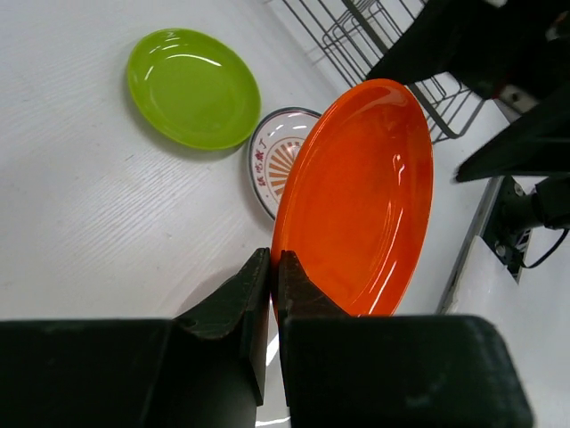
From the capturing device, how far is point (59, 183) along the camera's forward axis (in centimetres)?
31.2

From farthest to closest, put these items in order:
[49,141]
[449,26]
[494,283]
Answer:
[494,283], [49,141], [449,26]

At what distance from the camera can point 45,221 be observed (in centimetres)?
30.0

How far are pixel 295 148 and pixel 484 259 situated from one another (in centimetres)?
39.1

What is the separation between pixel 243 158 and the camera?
1.360 ft

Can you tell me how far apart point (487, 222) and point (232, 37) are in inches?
20.60

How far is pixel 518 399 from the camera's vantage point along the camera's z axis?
0.095ft

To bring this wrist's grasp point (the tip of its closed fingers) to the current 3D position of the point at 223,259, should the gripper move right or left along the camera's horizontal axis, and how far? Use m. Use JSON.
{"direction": "left", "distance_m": 0.063}

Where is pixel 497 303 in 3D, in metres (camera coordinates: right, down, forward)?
(0.354, 0.142, 0.582)

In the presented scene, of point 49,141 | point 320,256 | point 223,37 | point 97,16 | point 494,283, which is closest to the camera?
point 320,256

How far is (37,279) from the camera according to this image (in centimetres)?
28.7

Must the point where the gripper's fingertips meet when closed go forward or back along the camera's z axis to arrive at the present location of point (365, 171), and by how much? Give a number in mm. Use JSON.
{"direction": "forward", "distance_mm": 41}

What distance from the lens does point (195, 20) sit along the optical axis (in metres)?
0.432

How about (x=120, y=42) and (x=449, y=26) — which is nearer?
(x=449, y=26)

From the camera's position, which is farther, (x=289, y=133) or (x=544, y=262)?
(x=544, y=262)

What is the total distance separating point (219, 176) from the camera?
0.393m

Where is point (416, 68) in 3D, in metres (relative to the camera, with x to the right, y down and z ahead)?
(0.084, -0.099, 0.227)

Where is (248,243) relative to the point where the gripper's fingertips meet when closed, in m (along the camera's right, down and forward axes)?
(-0.037, 0.011, 0.240)

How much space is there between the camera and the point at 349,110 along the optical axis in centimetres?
16.1

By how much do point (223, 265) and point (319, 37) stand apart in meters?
0.388

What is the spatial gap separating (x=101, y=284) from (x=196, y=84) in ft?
0.798

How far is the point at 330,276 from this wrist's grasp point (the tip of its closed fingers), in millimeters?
49

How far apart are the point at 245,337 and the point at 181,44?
417 millimetres

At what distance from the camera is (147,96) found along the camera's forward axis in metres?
0.367

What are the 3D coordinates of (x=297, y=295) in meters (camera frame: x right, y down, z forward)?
(0.003, 0.020, 0.092)

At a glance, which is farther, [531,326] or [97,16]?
[531,326]

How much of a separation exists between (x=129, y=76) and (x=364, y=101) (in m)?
0.290
